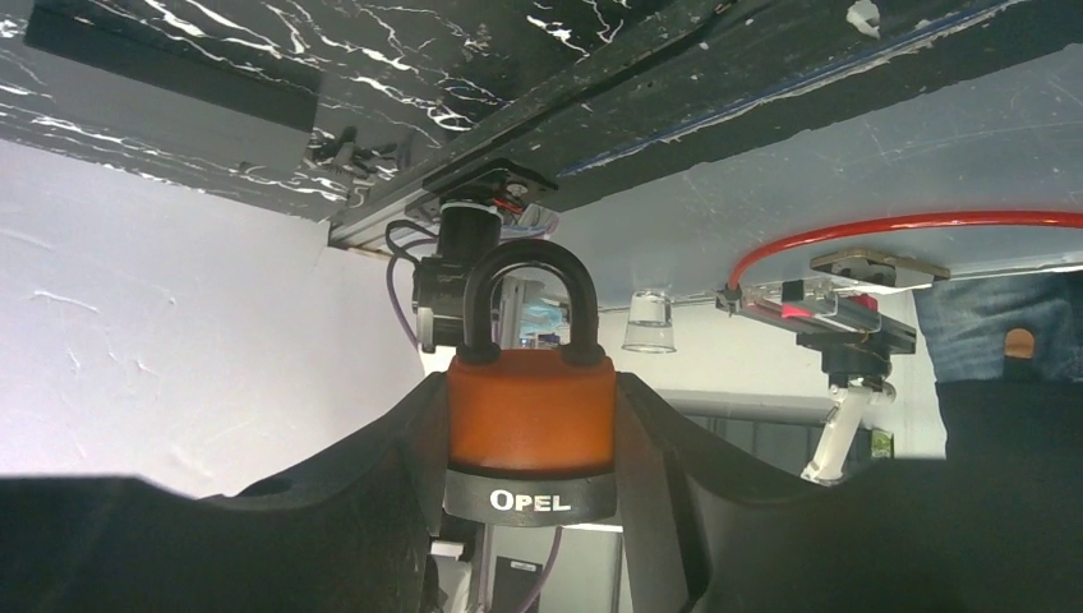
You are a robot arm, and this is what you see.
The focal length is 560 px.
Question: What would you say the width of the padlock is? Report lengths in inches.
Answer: 1.6

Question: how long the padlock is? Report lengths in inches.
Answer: 2.8

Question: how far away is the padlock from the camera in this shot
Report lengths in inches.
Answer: 5.2

